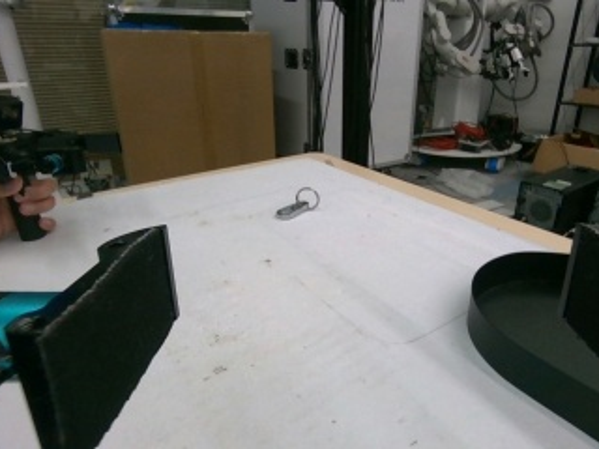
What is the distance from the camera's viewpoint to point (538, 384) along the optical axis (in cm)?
22.9

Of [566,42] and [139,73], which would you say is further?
[566,42]

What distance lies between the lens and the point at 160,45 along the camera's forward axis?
180.2cm

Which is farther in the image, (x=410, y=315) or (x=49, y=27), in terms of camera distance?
(x=49, y=27)

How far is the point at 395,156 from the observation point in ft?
9.011

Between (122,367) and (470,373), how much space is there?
242 mm

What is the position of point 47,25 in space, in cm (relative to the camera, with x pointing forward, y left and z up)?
(286.2, 171.4, 136.2)

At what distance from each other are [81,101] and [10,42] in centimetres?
129.4

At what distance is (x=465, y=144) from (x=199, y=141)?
1.902 meters

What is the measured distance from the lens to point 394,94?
2537 millimetres

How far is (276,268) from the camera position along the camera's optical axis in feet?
1.271

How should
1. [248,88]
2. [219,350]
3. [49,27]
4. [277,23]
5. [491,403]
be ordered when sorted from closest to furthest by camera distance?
1. [491,403]
2. [219,350]
3. [248,88]
4. [277,23]
5. [49,27]

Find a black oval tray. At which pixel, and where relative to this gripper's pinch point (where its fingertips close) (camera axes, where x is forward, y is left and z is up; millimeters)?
(496, 345), offset (139, -110, -71)

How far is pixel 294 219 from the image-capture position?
49.2 cm

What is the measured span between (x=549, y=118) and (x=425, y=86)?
1105 millimetres

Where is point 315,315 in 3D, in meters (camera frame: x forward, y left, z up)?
(0.318, -0.013, -0.071)

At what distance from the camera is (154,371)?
0.271m

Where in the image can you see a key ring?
(298, 204)

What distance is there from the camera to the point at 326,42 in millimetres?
1582
